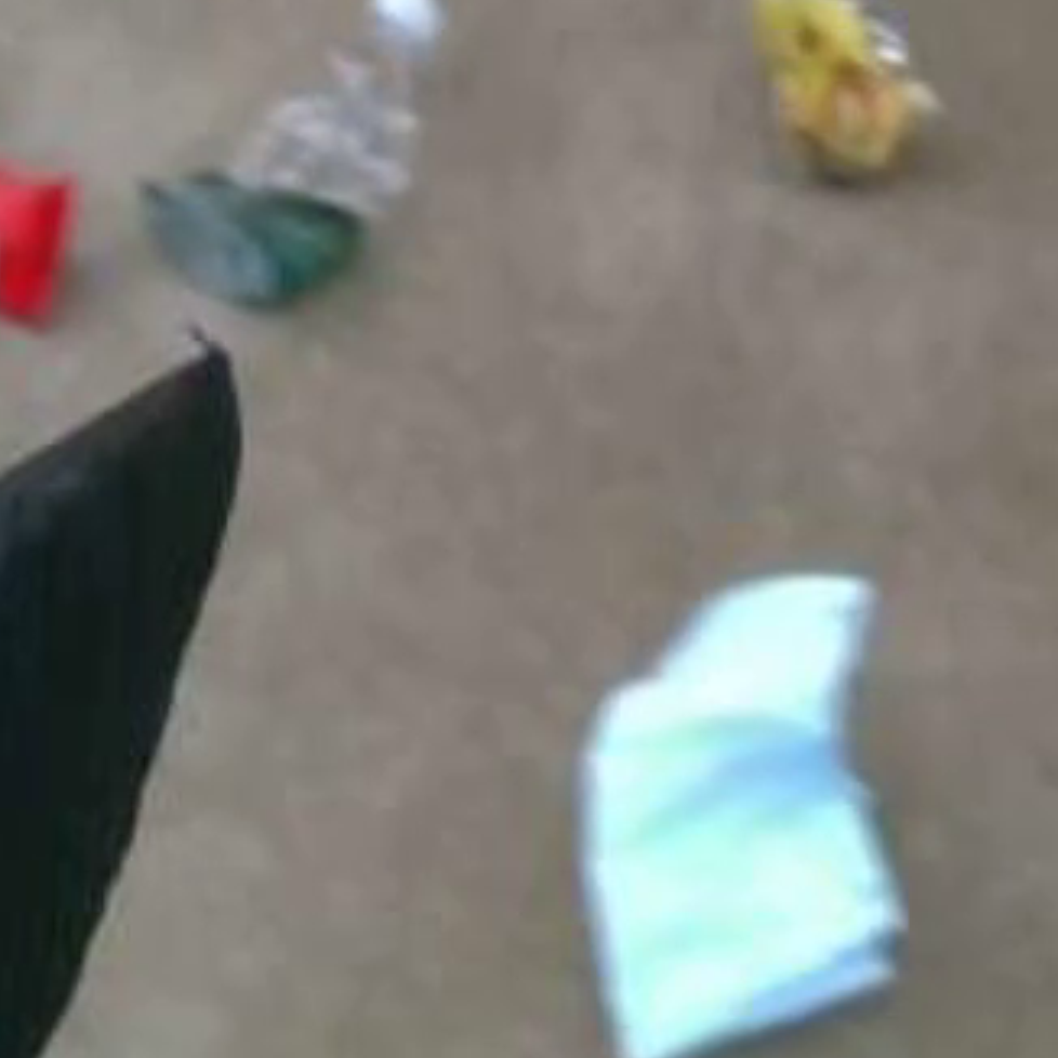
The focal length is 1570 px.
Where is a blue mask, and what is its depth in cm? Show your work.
Position in the image: (738, 819)
Endpoints: (581, 839), (875, 809)
Span in the image = sqrt((875 - 581)**2 + (839 - 809)**2) = 296 px
Actual span ~ 9.2 cm
Distance from the camera = focal length * actual span / span in the image = 1570 * 9.2 / 296 = 48.8 cm
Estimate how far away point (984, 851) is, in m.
0.513
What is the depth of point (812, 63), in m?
0.729
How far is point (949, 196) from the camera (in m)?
0.730
